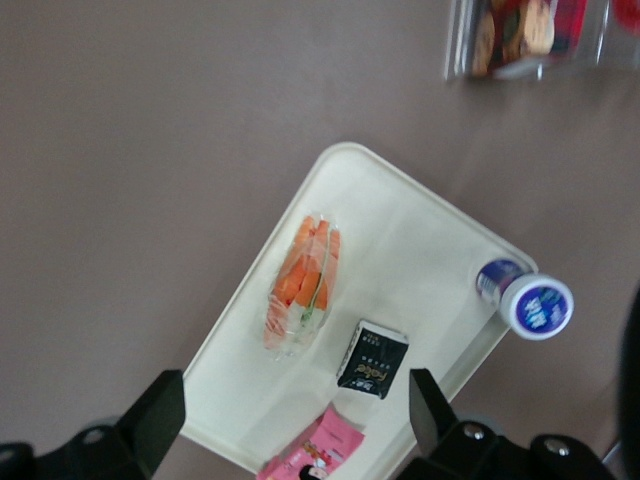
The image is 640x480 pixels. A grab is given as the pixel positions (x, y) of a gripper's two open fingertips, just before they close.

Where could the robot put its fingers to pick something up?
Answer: [[338, 343], [402, 366]]

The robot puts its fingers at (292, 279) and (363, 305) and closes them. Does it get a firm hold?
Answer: No

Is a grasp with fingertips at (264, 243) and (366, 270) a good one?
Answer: No

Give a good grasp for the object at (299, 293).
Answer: [[248, 297], [346, 319]]

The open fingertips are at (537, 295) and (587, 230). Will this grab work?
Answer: No

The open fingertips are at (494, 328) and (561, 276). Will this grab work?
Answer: Yes

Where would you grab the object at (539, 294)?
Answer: [[497, 331], [551, 265]]

